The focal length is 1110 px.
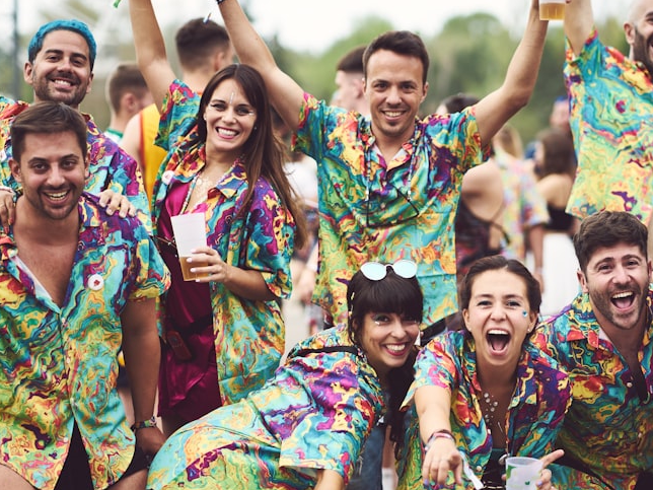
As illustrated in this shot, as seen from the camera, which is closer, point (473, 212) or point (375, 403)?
point (375, 403)

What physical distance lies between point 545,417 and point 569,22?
1935 millimetres

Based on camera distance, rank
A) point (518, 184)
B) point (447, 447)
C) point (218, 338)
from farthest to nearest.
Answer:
1. point (518, 184)
2. point (218, 338)
3. point (447, 447)

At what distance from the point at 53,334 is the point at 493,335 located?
1484mm

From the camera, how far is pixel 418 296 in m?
4.02

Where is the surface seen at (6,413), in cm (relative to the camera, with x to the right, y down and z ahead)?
(-105, 55, 369)

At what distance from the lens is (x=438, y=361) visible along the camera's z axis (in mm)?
3798

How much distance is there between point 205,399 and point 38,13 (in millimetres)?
35310

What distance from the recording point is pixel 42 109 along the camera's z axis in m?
3.74

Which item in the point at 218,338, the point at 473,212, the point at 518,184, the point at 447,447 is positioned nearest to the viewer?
the point at 447,447

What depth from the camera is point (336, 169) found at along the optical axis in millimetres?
4559

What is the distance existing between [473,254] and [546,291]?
1.37 meters

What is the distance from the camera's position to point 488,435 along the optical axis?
3.83 metres

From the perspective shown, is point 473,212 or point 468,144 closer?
point 468,144

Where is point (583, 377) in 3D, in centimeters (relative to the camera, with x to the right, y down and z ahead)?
(94, 49, 403)

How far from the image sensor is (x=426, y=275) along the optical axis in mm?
4429

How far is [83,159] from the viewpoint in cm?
376

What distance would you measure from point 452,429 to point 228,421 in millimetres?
772

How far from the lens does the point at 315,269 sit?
20.3 ft

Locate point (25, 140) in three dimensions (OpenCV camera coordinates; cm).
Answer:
(-99, -34, 369)

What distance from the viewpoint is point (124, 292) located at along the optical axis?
151 inches

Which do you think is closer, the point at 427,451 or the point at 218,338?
the point at 427,451

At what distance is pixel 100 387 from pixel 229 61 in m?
2.44
